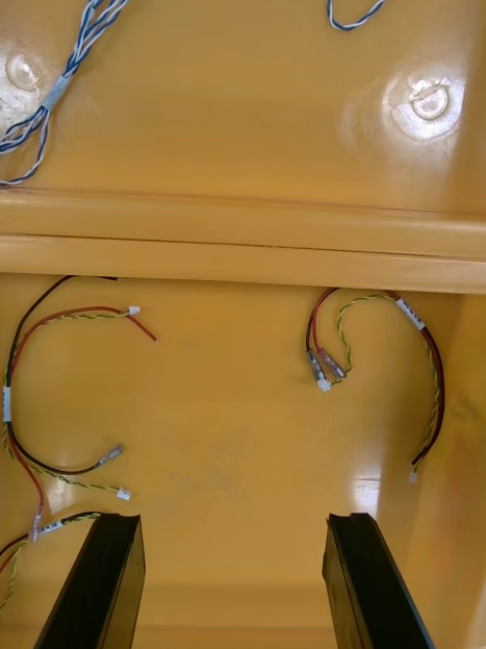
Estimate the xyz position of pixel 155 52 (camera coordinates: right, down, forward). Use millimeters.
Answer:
(-43, -135, 201)

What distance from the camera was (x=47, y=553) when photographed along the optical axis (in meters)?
0.276

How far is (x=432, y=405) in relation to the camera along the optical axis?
26.4 cm

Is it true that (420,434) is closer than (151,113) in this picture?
No

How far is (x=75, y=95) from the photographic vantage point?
8.04 inches

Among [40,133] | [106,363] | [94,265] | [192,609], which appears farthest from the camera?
[192,609]

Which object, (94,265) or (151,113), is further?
(151,113)

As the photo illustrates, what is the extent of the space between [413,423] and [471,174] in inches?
6.01

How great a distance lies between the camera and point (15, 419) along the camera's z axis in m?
0.249

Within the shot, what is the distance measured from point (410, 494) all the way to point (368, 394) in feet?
0.274

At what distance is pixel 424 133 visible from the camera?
0.220 m

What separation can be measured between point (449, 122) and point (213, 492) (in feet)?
0.851

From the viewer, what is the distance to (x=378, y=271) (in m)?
0.173

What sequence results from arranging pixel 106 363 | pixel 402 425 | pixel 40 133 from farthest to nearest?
pixel 402 425 → pixel 106 363 → pixel 40 133

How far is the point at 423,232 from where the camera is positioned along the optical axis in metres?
0.171

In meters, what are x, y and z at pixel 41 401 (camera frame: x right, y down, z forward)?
(-0.123, 0.047, 0.247)

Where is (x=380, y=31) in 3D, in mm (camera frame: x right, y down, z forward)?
(69, -146, 205)

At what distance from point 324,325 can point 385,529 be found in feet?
0.522

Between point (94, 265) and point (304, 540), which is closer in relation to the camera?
point (94, 265)

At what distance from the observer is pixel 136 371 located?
24.5 cm

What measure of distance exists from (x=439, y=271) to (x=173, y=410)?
167 mm

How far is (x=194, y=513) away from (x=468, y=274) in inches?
8.65

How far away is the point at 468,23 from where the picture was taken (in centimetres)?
20.7
